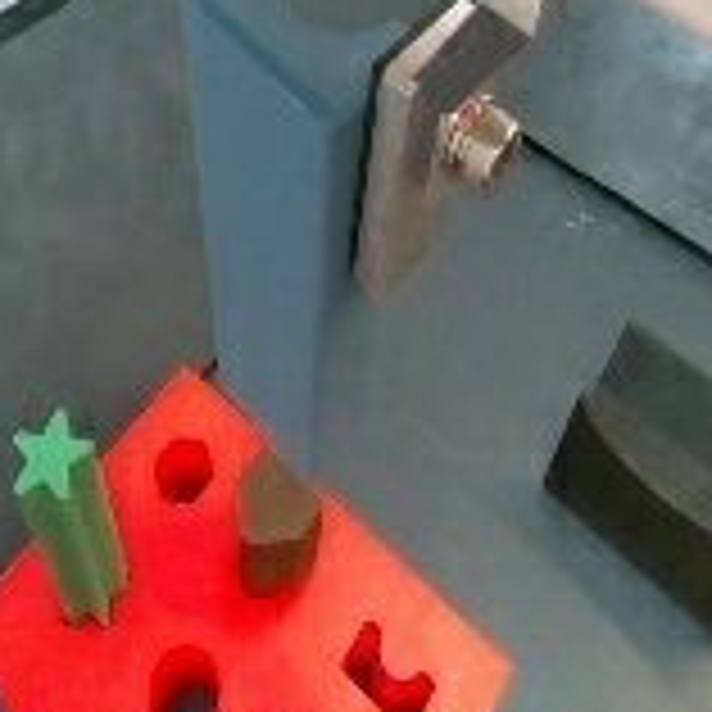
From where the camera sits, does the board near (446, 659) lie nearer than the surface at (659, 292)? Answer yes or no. yes
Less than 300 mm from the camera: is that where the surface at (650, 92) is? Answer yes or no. no
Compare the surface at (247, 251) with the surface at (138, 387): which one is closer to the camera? the surface at (247, 251)
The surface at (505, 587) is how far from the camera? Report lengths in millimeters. 451 mm
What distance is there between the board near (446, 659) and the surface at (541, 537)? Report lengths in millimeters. 123 mm
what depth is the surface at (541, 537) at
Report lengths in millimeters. 470 mm
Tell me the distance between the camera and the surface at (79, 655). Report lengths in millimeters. 351 mm
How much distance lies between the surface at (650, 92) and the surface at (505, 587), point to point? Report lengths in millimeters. 346 mm
